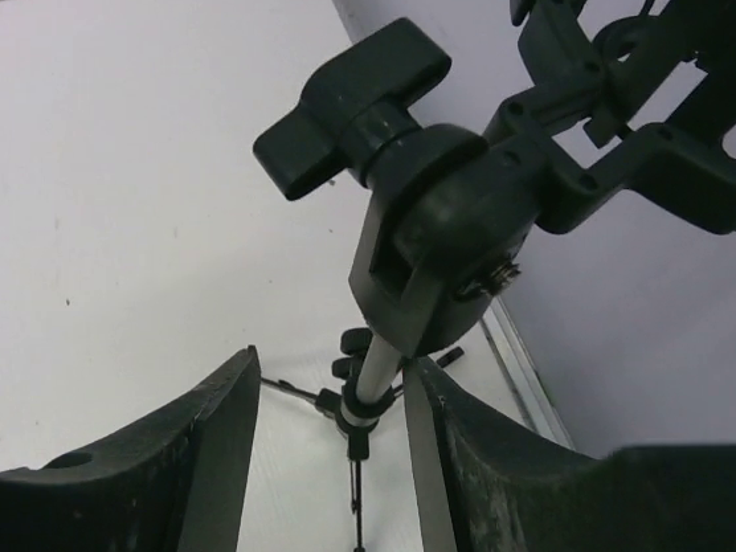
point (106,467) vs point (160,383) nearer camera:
Point (106,467)
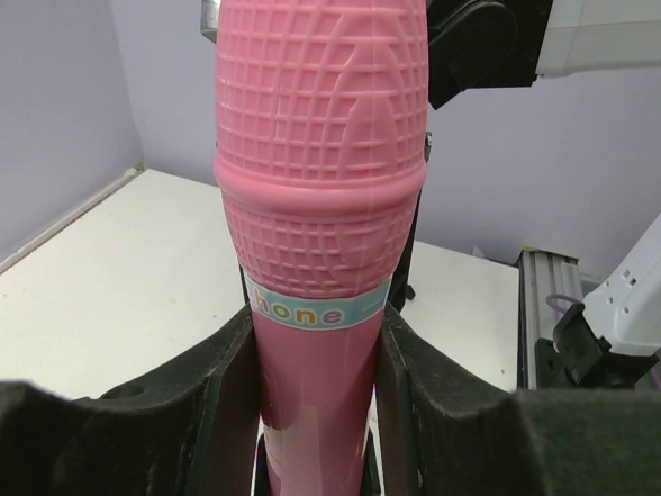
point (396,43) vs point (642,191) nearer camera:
Point (396,43)
